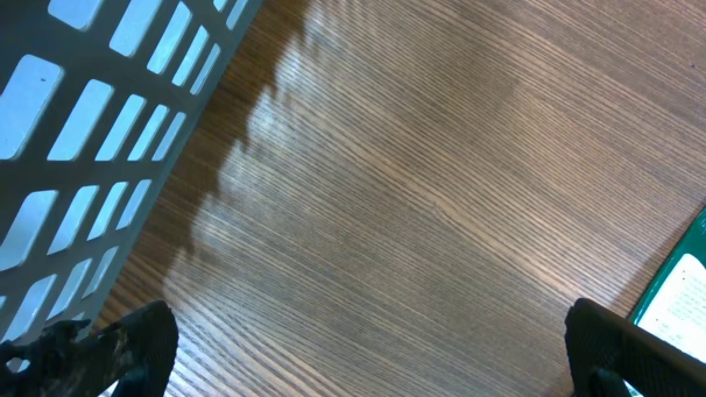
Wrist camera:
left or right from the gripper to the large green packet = right
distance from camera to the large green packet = 24.3 cm
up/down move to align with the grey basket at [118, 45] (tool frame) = up by 5.9 cm
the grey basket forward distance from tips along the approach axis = 6.8 cm
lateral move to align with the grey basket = left by 8.8 cm
